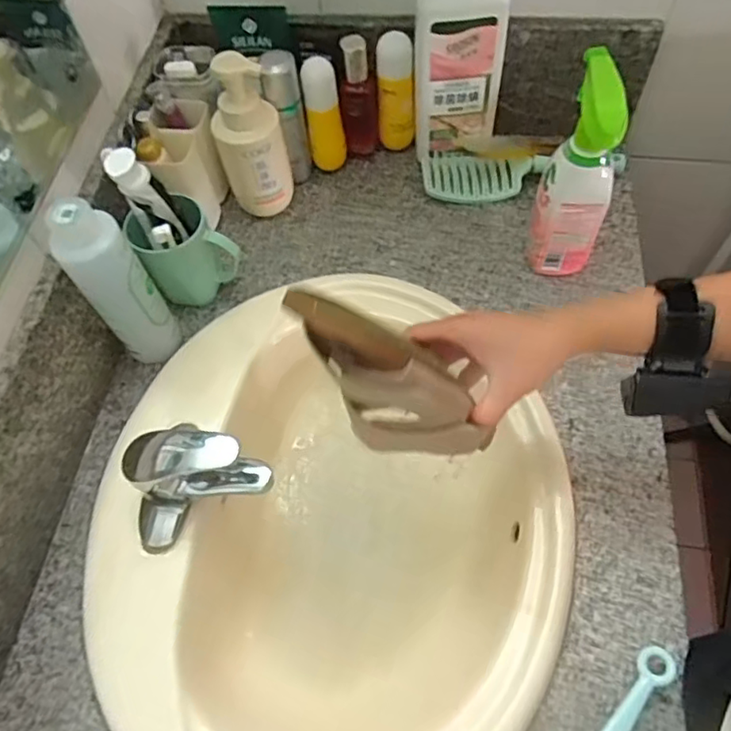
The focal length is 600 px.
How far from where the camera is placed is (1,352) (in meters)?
0.515

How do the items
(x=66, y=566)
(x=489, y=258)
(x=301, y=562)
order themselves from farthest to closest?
(x=489, y=258), (x=301, y=562), (x=66, y=566)

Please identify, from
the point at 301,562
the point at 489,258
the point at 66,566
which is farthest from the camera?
the point at 489,258

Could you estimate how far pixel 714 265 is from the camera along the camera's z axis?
936mm

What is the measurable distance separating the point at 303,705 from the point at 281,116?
2.060ft

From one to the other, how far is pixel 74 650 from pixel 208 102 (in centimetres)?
59.1

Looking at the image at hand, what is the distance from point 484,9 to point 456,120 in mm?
140

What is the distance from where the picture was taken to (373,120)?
750 millimetres

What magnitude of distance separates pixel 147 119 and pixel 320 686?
0.615 meters

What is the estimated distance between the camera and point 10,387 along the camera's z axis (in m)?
0.509

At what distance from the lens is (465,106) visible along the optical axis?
2.349 ft

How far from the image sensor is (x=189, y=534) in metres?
0.569

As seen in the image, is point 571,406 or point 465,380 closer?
point 465,380

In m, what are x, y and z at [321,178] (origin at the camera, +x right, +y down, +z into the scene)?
(-0.058, -0.248, 0.796)

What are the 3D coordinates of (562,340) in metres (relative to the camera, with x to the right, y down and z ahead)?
(0.142, -0.018, 0.432)

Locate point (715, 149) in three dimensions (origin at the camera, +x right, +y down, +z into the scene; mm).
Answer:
(471, -291, 807)

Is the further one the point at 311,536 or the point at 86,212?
the point at 311,536

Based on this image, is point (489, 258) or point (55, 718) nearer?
point (55, 718)

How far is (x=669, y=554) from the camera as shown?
545 mm

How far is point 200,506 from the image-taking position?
58.3 centimetres

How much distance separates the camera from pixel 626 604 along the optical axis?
52.8 centimetres

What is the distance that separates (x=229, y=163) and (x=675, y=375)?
52.8cm

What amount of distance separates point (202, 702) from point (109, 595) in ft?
0.433
